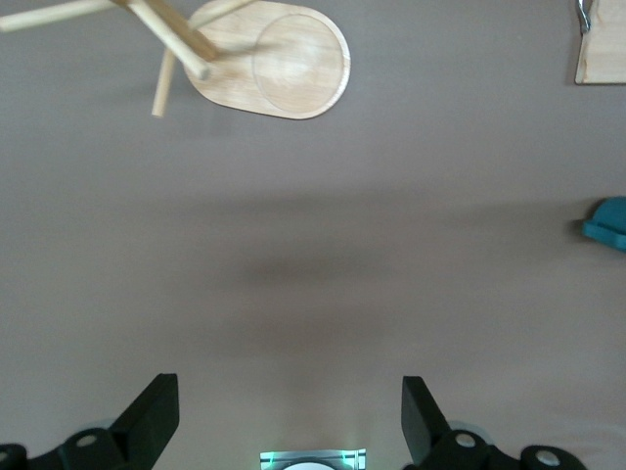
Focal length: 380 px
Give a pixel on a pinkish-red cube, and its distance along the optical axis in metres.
I don't see the pinkish-red cube anywhere in the frame.
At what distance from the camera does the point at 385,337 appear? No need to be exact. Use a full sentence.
Judging by eye, the point at 385,337 is 0.63 metres from the camera.
